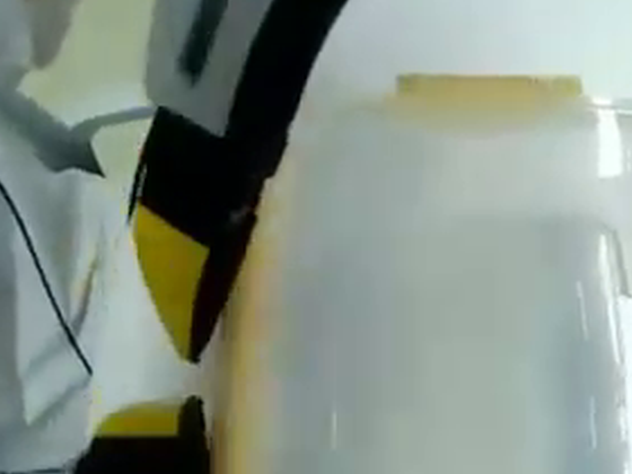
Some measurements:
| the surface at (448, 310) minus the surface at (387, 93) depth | -2.3 inches |
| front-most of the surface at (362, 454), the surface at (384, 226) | The surface at (362, 454) |
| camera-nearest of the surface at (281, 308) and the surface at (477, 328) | The surface at (477, 328) |
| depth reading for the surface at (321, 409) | 7.3 inches |
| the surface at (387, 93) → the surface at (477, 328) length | 5.3 inches |
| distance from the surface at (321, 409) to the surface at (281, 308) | 1.9 inches |
